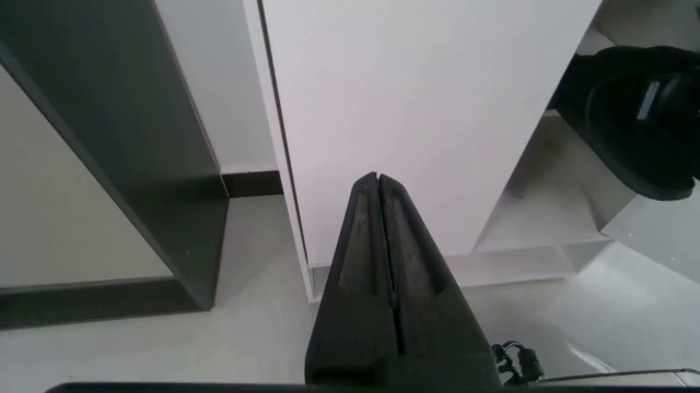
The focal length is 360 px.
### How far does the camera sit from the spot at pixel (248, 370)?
52.6 centimetres.

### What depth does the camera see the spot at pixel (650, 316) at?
59.3 centimetres.

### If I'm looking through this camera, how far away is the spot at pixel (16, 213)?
35.9 centimetres.

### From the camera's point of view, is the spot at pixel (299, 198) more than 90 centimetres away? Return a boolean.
False

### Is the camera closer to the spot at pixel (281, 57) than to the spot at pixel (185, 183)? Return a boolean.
True

